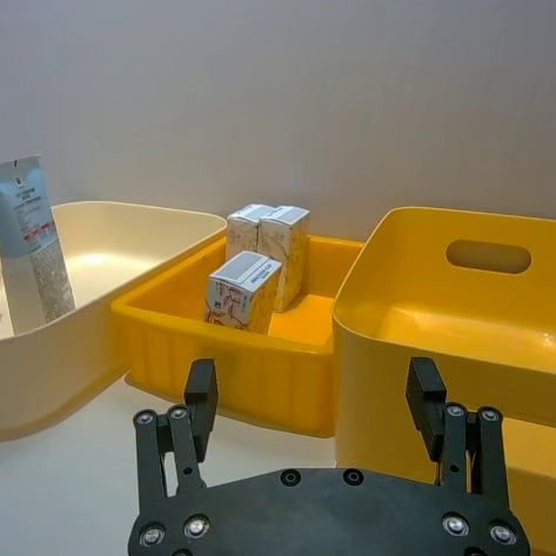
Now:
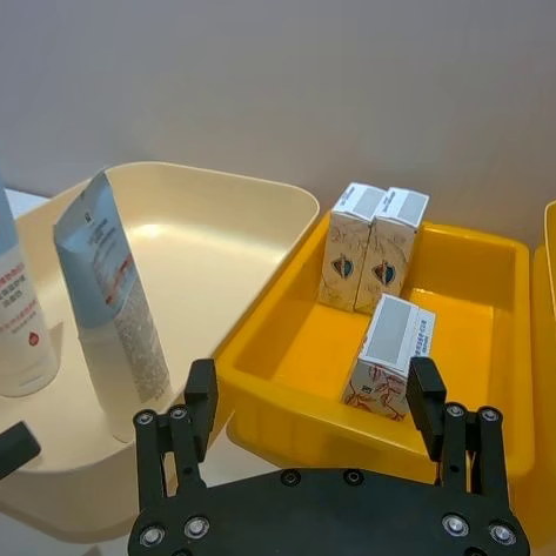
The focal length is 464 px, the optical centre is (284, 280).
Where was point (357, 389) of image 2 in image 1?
[212, 306]
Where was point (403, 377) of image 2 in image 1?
[242, 288]
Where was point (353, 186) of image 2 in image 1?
[250, 205]
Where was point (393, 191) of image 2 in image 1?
[281, 207]
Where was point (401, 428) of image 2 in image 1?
[243, 332]
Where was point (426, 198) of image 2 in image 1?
[306, 211]
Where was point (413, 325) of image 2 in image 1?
[259, 265]
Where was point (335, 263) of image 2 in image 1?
hidden
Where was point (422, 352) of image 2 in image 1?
[261, 277]
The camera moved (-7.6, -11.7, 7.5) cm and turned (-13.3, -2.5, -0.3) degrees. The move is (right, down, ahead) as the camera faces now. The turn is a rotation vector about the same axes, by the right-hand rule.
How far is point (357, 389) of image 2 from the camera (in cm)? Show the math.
Match in image 1: (212, 306)
Lens distortion: small
Corrected for the turn = (212, 306) rotated by (13.3, 2.5, 0.3) degrees = (232, 197)
Parallax in y = 197 - 389 = -192 px
Pixels from centre = 197 - 280 = -83 px
Depth = (focal length * move down - pixels from centre * move ahead) / parallax = (464 * (-11.7) - (-83) * 7.5) / (-192) = (-5428.8 - (-622.5)) / (-192) = -4806.3 / (-192) = 25.0 cm
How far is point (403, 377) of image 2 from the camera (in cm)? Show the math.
Match in image 1: (242, 288)
Lens distortion: small
Corrected for the turn = (242, 288) rotated by (13.3, 2.5, 0.3) degrees = (262, 179)
Parallax in y = 179 - 377 = -198 px
Pixels from centre = 179 - 280 = -101 px
Depth = (focal length * move down - pixels from centre * move ahead) / parallax = (464 * (-11.7) - (-101) * 7.5) / (-198) = (-5428.8 - (-757.5)) / (-198) = -4671.3 / (-198) = 23.6 cm
